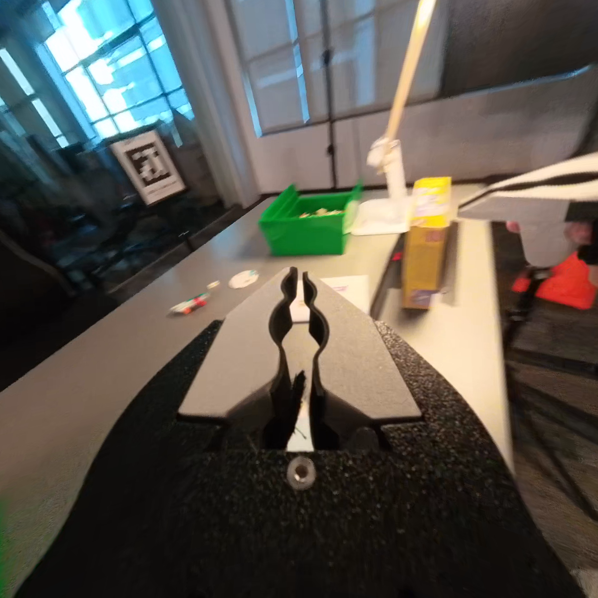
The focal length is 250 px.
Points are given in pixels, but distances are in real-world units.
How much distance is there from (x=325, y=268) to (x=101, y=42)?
5421 mm

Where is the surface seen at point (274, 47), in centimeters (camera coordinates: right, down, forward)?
(-26.0, -263.9, 263.6)

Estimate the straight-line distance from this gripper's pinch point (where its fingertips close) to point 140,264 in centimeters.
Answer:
317.3

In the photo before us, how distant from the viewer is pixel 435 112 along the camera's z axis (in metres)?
2.329

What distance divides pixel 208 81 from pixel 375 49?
5.731 ft

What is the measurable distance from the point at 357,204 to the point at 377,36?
264.5cm

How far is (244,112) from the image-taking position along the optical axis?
3.116m

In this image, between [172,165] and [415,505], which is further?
[172,165]

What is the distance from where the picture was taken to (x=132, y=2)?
3.020 metres

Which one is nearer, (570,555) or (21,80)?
(570,555)

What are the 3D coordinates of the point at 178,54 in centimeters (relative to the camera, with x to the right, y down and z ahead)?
(-128.8, -261.2, 268.5)

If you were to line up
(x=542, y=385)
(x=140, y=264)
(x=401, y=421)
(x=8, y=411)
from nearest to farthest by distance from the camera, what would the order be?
(x=401, y=421), (x=8, y=411), (x=542, y=385), (x=140, y=264)

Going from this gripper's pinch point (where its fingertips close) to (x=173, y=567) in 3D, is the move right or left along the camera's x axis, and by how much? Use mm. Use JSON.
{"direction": "left", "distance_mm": 20}

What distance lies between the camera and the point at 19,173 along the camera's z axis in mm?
3027

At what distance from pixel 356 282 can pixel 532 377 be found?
1044 millimetres

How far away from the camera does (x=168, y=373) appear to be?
0.245 feet

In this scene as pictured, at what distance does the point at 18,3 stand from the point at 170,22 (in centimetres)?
316.5

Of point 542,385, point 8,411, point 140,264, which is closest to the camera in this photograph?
point 8,411

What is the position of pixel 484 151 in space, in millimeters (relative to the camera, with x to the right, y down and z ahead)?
(1728, -1375, 2334)

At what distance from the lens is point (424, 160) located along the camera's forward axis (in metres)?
2.590

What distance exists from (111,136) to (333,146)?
37.24 inches

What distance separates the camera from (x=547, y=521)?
0.708 m

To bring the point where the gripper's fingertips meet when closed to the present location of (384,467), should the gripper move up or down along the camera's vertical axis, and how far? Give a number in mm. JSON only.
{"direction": "down", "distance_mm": 49}

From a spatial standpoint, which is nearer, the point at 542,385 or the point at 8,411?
the point at 8,411

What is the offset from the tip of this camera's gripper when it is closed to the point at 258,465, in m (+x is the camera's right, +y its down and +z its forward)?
(-0.008, 0.049, -0.101)

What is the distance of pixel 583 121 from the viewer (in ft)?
6.449

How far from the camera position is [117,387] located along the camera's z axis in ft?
1.339
